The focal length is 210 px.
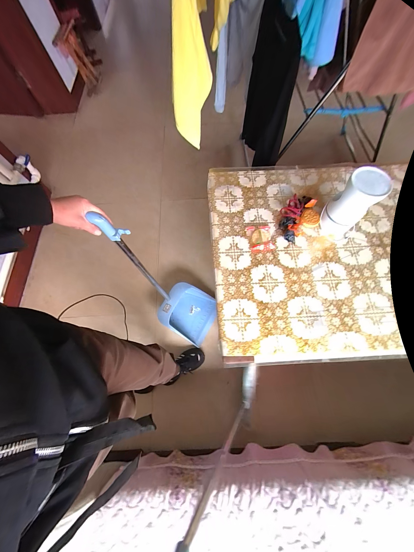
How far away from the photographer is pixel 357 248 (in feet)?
2.544

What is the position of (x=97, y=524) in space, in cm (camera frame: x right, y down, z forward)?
(-29.8, 67.5, 55.8)

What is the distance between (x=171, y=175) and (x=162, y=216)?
374mm

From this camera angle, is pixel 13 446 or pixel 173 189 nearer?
pixel 13 446

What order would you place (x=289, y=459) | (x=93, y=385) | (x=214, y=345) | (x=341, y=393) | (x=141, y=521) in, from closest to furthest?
(x=93, y=385), (x=141, y=521), (x=289, y=459), (x=341, y=393), (x=214, y=345)

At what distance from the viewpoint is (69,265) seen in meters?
1.251

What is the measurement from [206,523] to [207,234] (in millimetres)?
1201

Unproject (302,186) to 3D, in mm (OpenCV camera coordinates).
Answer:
(402, -379, 868)

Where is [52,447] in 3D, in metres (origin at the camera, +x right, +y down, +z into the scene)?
(-0.152, 0.168, 0.202)

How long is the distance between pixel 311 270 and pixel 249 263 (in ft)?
0.738

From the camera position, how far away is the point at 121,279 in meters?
1.220

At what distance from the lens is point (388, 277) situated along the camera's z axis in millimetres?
730

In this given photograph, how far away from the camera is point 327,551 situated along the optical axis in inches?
19.90

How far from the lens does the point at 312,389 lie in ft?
2.757

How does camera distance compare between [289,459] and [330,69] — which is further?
[330,69]

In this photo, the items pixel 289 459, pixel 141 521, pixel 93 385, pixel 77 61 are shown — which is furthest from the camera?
pixel 77 61

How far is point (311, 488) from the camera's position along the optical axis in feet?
1.866

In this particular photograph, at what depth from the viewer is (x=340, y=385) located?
819 millimetres

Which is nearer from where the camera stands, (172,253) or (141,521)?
(141,521)

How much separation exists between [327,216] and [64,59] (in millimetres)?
2000

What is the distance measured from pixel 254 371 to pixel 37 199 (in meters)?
0.949

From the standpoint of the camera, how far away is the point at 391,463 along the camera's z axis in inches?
24.83

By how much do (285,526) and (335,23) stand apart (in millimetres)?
1661
